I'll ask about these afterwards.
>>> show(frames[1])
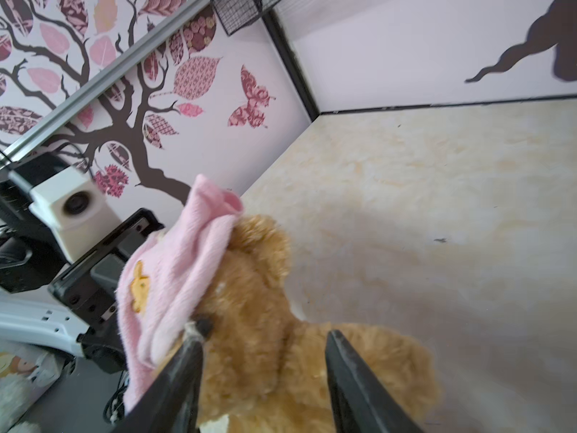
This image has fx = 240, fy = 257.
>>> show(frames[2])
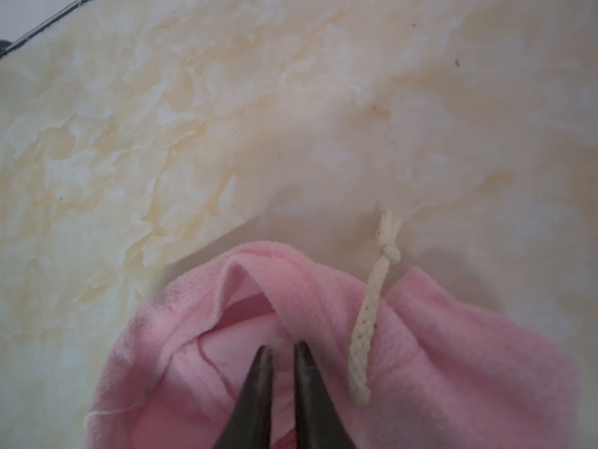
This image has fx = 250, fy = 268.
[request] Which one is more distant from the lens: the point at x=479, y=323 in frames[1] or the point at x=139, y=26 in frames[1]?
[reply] The point at x=139, y=26 in frames[1]
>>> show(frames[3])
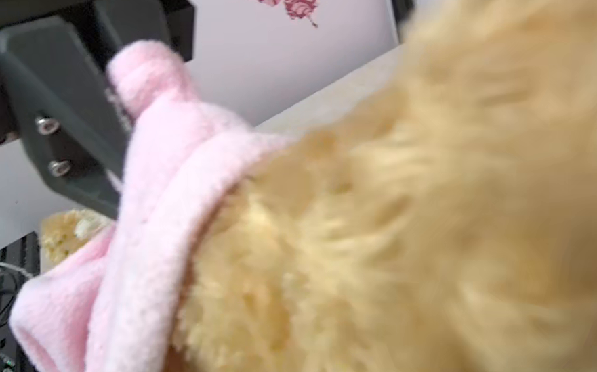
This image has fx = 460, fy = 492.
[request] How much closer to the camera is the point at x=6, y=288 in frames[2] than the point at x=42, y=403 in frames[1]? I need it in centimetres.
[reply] 40.7 cm
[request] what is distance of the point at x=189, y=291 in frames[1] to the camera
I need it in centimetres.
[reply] 12.2 cm
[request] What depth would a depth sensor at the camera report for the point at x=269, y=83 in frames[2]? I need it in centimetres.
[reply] 13.9 cm
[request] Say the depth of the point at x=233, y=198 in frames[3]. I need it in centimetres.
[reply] 8.9 cm
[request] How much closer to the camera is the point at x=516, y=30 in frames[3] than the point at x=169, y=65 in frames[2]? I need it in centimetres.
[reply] 10.2 cm
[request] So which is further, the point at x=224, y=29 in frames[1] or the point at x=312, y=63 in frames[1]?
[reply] The point at x=312, y=63 in frames[1]
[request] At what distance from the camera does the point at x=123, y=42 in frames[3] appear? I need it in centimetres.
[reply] 14.8 cm
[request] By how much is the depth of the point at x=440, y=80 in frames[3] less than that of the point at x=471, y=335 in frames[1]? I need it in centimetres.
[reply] 22.3 cm
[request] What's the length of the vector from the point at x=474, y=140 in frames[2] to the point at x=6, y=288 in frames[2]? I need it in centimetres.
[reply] 28.6 cm
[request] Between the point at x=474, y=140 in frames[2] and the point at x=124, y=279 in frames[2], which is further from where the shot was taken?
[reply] The point at x=124, y=279 in frames[2]
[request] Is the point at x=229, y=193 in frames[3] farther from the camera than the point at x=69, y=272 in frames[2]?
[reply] No
